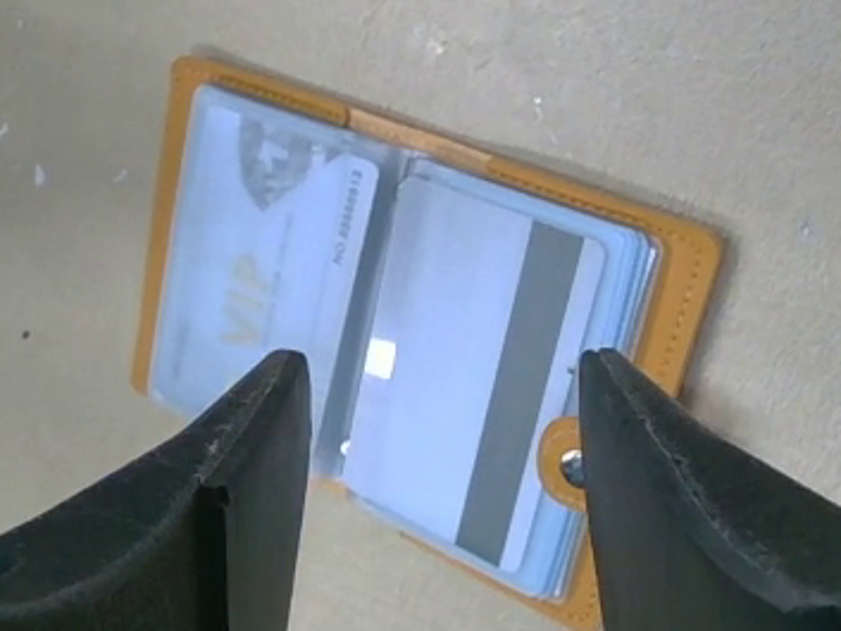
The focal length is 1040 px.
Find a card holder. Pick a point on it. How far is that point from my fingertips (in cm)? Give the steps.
Where the fingertips would meet: pixel (441, 368), depth ≈ 15.0 cm
Card holder: pixel (437, 172), depth ≈ 24.7 cm
Ahead = object depth - fingertip depth = 24.7 - 15.0 = 9.7 cm
Right of the fingertips ≈ -0.2 cm
Down from the fingertips ≈ -3.7 cm
Total distance = √(ahead² + right² + down²) = √(9.7² + (-0.2)² + (-3.7)²) = 10.4 cm
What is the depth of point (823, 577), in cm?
7.0
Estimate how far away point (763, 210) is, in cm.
21.7
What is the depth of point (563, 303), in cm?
23.3
